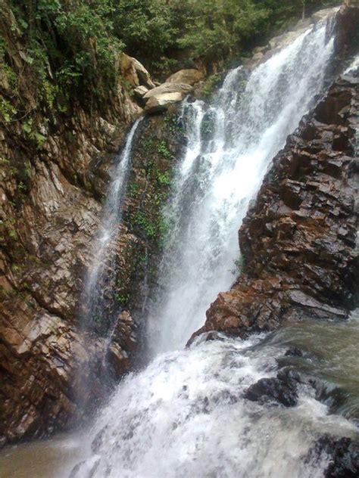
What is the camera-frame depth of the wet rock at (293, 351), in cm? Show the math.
Edge pixels: (284, 353), (303, 354)
Real span across the line of sight ≈ 26.6 cm
Span in pixels = sqrt((303 - 284)^2 + (354 - 353)^2) = 19 px
Focal length ≈ 390 px
Depth = focal length * real span / span in pixels = 390 * 26.6 / 19 = 546.0 cm
